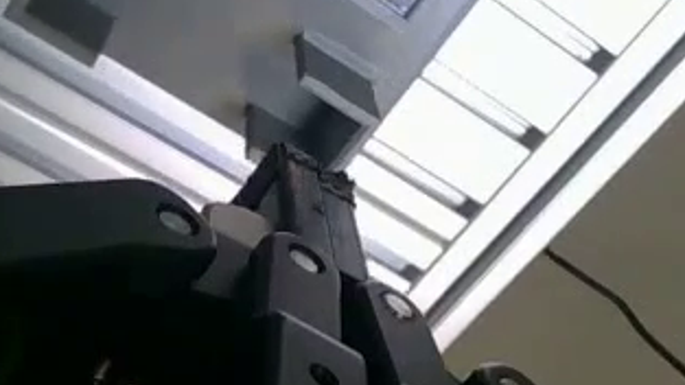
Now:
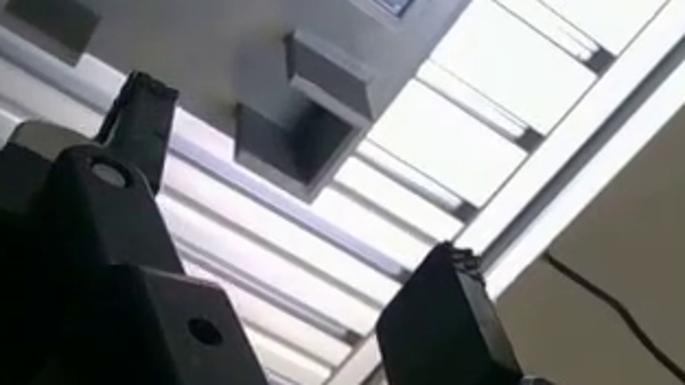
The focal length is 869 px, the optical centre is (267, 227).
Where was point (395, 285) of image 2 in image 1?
[402, 281]
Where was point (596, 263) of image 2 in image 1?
[598, 260]
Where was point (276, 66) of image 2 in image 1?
[286, 66]
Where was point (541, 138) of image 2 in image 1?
[543, 137]
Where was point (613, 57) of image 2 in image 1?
[614, 58]
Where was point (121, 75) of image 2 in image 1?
[134, 75]
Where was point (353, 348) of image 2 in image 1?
hidden
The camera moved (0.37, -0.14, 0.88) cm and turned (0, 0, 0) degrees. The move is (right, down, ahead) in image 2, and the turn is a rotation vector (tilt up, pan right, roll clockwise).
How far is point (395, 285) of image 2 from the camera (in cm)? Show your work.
In image 1: (402, 281)
Lens distortion: small
With the camera's turn undone = (402, 281) rotated by (0, 0, 0) degrees = (402, 281)
Parallax in x = 402 − 395 = 7 px, too small to triangulate
Depth ≈ 38.1 cm
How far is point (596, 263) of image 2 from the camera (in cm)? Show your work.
In image 1: (598, 260)
Lens distortion: small
With the camera's turn undone = (598, 260) rotated by (0, 0, 0) degrees = (598, 260)
Parallax in y = 260 − 263 = -3 px, too small to triangulate
Depth ≈ 134.3 cm
